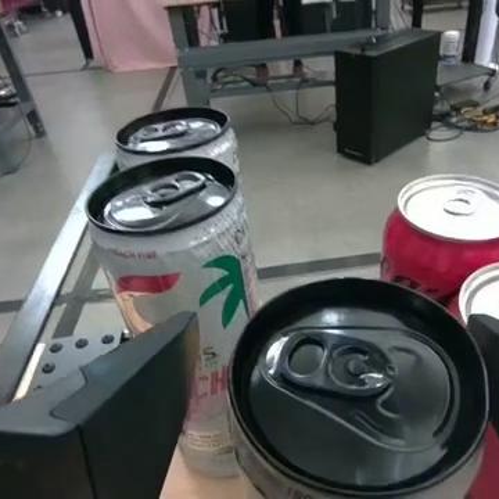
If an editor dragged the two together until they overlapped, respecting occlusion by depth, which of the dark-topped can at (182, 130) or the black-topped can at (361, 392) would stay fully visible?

the black-topped can

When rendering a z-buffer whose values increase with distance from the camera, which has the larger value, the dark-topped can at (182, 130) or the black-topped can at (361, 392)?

the dark-topped can

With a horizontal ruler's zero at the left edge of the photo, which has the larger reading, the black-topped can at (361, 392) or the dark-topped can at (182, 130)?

the black-topped can

